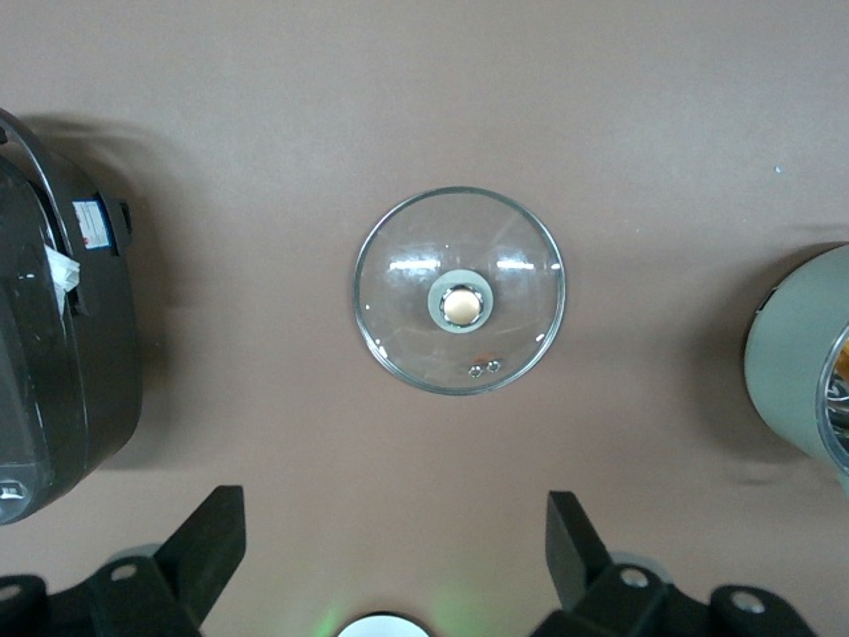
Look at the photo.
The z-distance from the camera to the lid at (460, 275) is 55.2 cm.
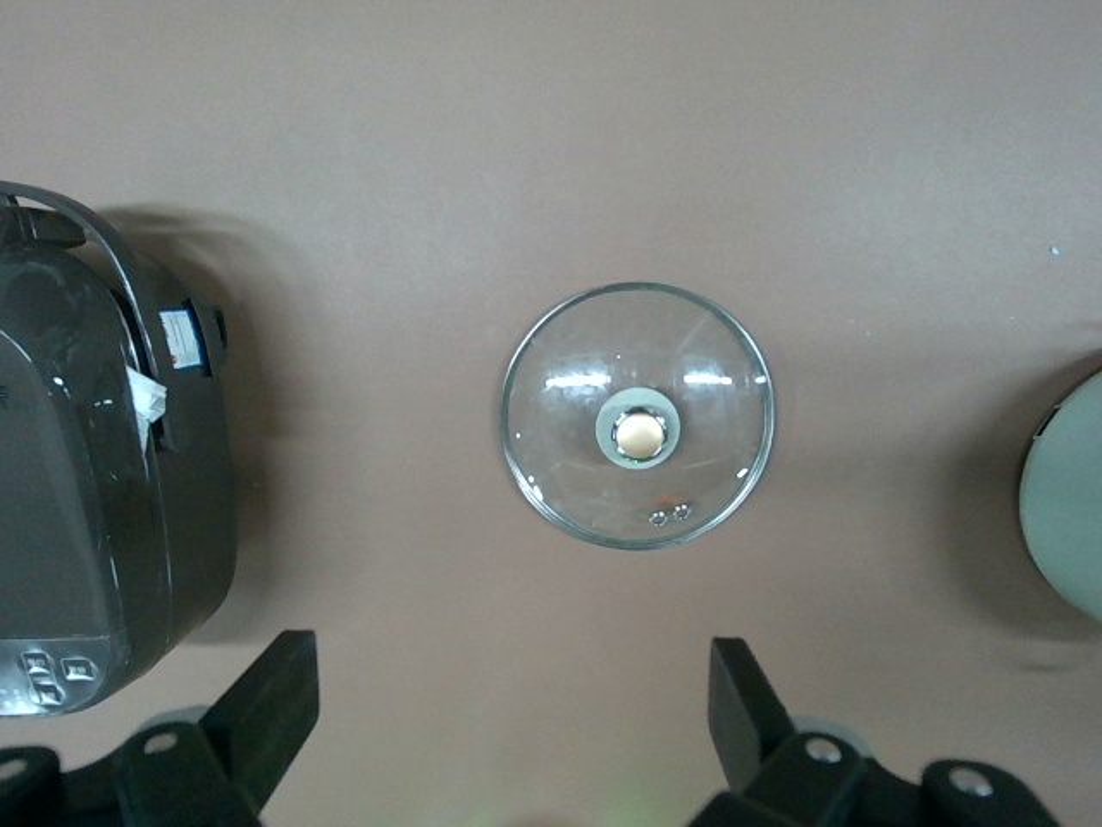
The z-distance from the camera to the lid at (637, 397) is 55.5 cm.
